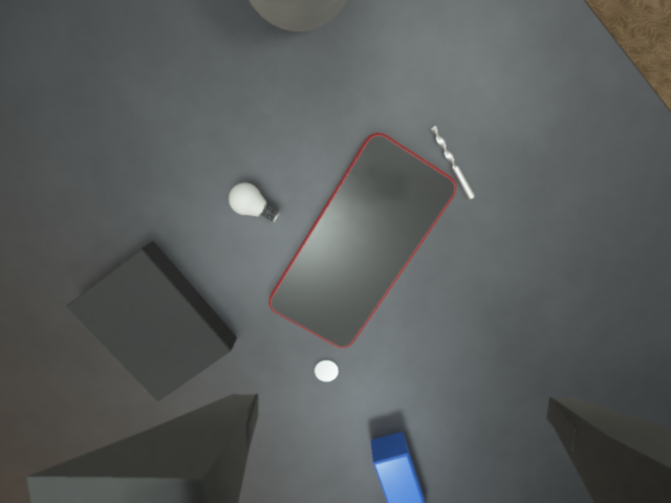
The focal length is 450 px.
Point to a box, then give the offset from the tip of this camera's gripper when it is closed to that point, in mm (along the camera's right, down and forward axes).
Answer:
[154,322], offset (-153, 7, 202)

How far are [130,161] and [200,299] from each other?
11.3 centimetres

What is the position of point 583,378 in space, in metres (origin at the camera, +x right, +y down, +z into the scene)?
(0.206, 0.106, 0.378)

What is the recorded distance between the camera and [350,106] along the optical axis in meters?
0.318

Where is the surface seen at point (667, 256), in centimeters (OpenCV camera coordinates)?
(25.6, 0.4, 35.0)

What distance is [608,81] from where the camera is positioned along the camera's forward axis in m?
0.315

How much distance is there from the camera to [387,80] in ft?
1.029

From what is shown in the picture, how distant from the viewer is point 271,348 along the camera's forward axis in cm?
36.8

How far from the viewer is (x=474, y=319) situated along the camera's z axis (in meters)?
0.363

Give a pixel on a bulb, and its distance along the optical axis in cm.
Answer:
[251, 202], 31.5 cm

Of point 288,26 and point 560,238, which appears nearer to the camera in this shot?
point 288,26

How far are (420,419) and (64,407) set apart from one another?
0.301 metres

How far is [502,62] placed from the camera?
311mm

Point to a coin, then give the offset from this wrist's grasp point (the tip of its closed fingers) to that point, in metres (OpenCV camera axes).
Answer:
[326,370], offset (-0.027, 0.052, 0.239)

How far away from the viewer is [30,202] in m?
0.335

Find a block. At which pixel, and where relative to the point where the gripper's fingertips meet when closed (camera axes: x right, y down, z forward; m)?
[396,469], offset (0.029, 0.131, 0.232)

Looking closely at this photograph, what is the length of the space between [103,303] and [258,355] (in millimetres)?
123

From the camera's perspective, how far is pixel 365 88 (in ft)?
1.033

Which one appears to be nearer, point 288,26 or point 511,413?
point 288,26

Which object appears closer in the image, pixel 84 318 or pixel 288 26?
pixel 288 26

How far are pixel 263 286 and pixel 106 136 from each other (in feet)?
0.511

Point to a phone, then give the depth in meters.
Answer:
(362, 240), 0.336 meters
